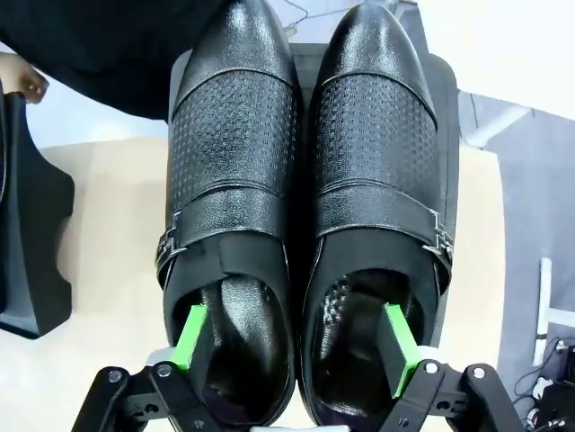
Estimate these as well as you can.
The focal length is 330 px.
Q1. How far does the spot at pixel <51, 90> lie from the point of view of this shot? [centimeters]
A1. 116.0 centimeters from the camera.

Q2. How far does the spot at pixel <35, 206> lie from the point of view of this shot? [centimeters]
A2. 26.0 centimeters from the camera.

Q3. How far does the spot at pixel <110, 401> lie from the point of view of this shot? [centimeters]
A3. 7.7 centimeters from the camera.

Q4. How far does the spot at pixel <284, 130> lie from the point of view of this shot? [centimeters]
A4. 14.3 centimeters from the camera.

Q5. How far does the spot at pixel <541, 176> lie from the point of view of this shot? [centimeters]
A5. 108.5 centimeters from the camera.

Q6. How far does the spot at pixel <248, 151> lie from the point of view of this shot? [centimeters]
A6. 13.8 centimeters from the camera.

